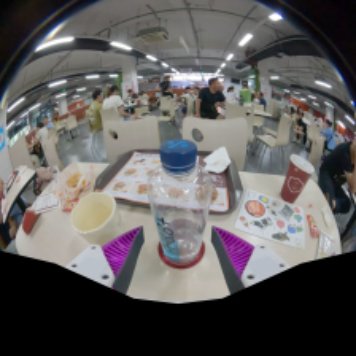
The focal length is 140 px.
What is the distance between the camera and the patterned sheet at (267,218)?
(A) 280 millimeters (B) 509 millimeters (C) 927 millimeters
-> (A) 280 millimeters
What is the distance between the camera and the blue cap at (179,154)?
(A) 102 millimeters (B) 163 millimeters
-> (A) 102 millimeters
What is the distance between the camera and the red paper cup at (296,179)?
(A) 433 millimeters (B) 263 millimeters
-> (B) 263 millimeters
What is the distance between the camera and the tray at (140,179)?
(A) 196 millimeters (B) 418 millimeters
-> (B) 418 millimeters
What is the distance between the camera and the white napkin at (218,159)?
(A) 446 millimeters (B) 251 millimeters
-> (A) 446 millimeters
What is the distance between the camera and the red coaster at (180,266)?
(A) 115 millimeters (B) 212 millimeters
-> (B) 212 millimeters
